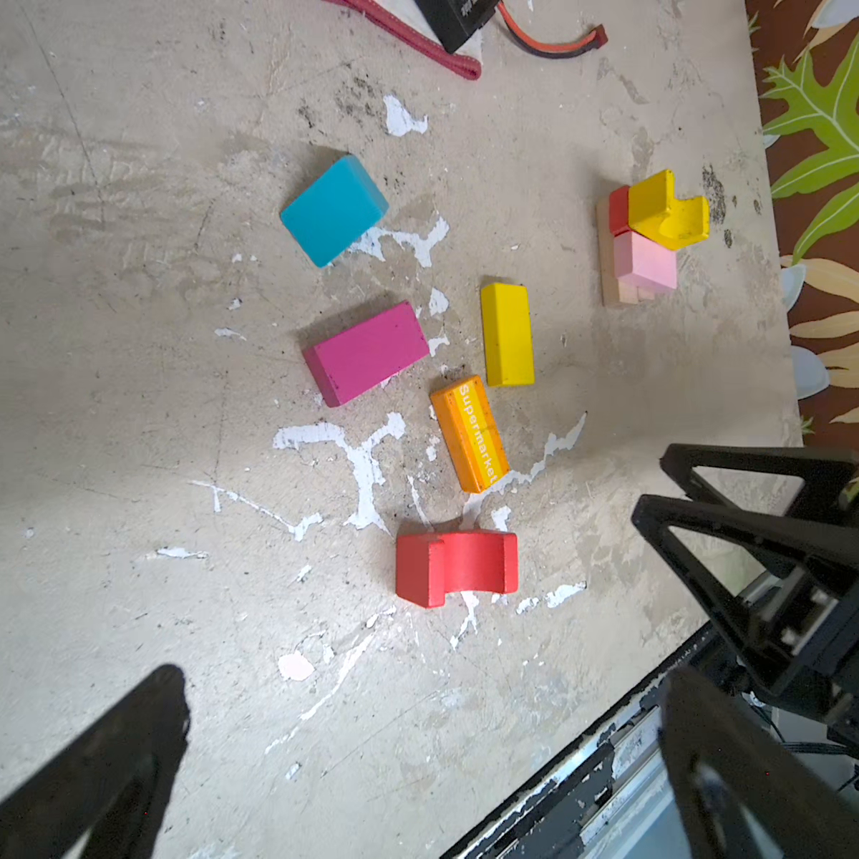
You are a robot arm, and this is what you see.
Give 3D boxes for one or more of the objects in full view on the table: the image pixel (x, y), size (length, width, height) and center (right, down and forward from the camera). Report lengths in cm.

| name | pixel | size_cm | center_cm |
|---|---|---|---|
| blue block | [343, 203] | [3.4, 3.0, 2.8] | [-4.6, -9.6, 22.9] |

